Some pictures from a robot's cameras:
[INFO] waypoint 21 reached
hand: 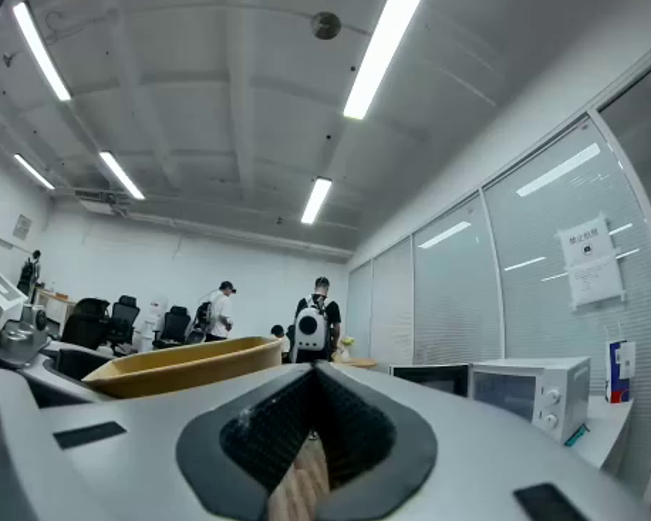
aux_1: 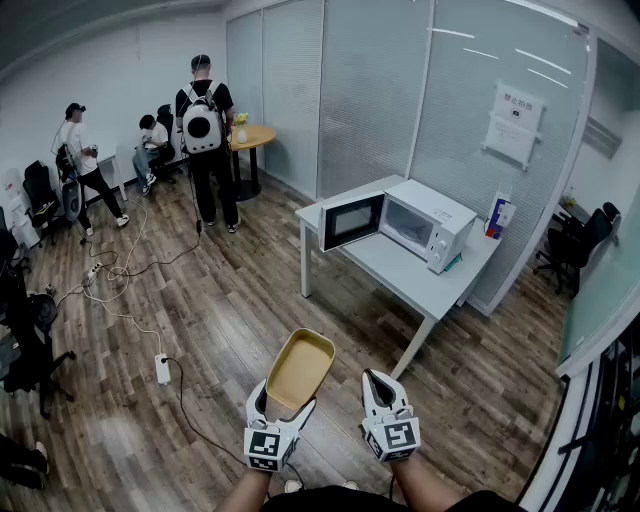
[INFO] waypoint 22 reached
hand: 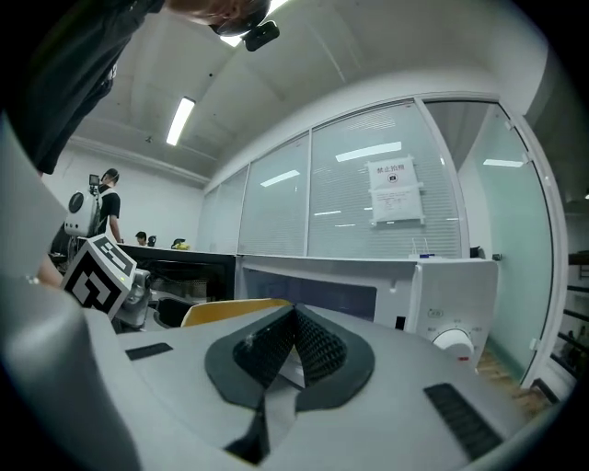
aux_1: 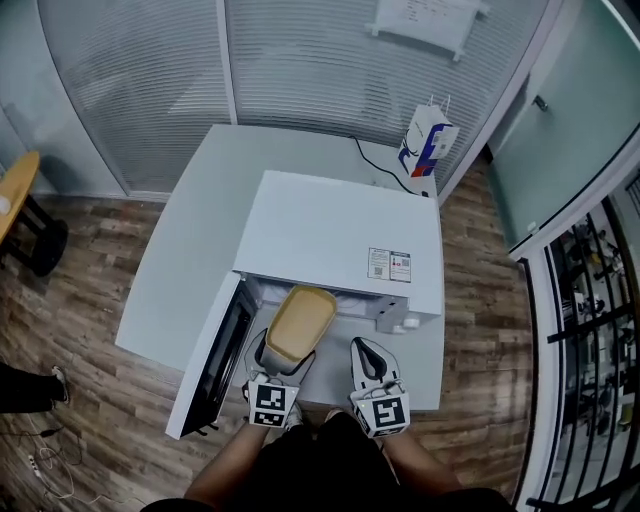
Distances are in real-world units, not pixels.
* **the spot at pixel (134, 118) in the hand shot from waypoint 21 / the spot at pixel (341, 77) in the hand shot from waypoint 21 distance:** 3.07 meters
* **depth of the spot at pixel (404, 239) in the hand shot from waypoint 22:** 0.71 meters
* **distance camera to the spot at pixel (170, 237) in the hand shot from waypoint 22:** 2.55 meters
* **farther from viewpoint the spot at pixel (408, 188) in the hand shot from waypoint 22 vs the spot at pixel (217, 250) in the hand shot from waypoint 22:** The spot at pixel (217, 250) in the hand shot from waypoint 22
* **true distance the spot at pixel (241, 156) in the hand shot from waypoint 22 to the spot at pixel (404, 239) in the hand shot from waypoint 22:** 2.55 meters
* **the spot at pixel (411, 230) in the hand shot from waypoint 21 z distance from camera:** 2.56 meters
